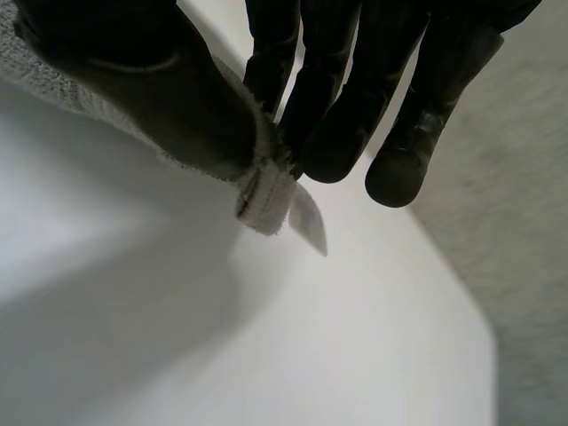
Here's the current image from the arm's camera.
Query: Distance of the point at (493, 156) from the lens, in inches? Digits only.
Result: 21.4
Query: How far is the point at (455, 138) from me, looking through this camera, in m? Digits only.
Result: 0.565
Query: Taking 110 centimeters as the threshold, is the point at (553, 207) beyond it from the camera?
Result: No
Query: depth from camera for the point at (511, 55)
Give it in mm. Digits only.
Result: 500
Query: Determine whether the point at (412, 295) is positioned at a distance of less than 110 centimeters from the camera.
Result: Yes
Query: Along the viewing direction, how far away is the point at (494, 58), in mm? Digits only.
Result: 512
